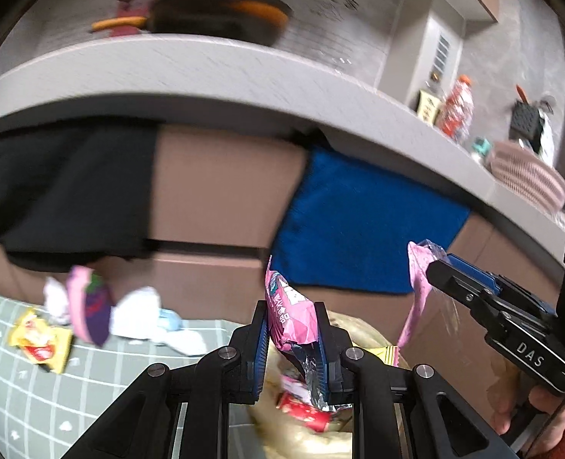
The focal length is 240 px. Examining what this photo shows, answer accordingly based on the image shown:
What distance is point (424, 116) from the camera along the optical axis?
536 mm

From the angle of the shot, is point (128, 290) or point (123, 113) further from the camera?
point (128, 290)

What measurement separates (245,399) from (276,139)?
216 millimetres

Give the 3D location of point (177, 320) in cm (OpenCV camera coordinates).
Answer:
(-14.0, 11.8, 27.4)

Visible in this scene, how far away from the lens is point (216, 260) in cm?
28.0

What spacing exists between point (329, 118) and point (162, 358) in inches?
13.19

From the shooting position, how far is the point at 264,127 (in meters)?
0.214

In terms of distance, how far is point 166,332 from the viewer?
0.821ft

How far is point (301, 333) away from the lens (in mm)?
91

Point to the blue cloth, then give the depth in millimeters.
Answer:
(365, 225), 294 millimeters

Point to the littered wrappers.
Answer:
(89, 312)

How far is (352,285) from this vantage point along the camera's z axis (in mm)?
354

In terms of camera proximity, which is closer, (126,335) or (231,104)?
(231,104)

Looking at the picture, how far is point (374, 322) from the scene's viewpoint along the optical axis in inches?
17.91

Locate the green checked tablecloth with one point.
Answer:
[40, 401]

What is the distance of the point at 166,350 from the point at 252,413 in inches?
5.41

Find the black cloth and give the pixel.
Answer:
(59,194)

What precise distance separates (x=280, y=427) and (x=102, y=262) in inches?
11.32

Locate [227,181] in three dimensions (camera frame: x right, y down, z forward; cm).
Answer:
(-5.5, -4.9, 23.0)

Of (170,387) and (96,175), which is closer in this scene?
(170,387)

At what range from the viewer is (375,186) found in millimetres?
270
